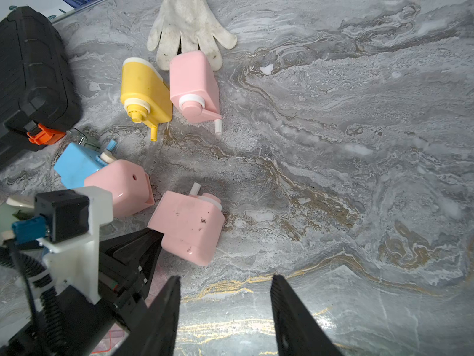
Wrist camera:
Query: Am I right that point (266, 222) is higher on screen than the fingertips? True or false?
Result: True.
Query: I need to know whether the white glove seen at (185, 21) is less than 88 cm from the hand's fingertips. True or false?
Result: True
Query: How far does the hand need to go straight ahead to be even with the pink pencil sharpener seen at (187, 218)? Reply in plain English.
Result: Roughly 13.4 cm.
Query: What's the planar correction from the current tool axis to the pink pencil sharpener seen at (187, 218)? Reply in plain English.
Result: The alignment correction needed for the pink pencil sharpener seen at (187, 218) in gripper coordinates is 5.1 cm left and 6.7 cm down.
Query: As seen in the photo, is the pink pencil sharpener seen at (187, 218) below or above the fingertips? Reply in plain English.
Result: In the photo, the pink pencil sharpener seen at (187, 218) is above the fingertips.
